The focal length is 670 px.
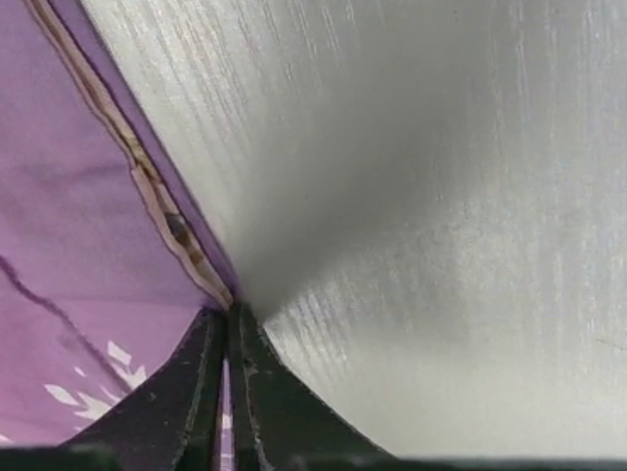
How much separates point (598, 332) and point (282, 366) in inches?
2.21

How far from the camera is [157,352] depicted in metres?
0.164

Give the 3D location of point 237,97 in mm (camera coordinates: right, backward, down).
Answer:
(-12, -103, -21)

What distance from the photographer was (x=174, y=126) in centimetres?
11.0

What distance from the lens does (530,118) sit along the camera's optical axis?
0.093 m

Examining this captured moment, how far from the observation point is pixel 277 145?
10.8cm

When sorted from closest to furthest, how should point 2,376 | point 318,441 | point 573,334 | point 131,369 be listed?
point 318,441
point 573,334
point 131,369
point 2,376

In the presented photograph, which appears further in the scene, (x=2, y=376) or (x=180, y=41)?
(x=2, y=376)

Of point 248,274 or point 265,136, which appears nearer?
point 265,136

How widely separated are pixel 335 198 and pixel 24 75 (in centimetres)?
5.7

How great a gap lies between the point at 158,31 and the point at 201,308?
0.209ft

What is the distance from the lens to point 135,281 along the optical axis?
5.57 inches

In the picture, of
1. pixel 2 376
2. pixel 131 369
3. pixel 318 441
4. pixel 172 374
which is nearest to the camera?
pixel 318 441

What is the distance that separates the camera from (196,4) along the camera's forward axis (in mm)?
92

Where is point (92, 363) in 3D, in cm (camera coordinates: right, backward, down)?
(-6.0, -17.5, 3.5)

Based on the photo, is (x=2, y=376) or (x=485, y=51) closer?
(x=485, y=51)

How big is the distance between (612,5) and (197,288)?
9.1cm

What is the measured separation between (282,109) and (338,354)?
0.064 metres

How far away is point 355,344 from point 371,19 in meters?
0.074

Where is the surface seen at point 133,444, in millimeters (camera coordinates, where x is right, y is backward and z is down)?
(-21, -74, 24)

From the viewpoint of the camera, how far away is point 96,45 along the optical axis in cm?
10.2

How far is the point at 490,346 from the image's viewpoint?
13.1 centimetres

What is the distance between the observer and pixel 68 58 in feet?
0.344
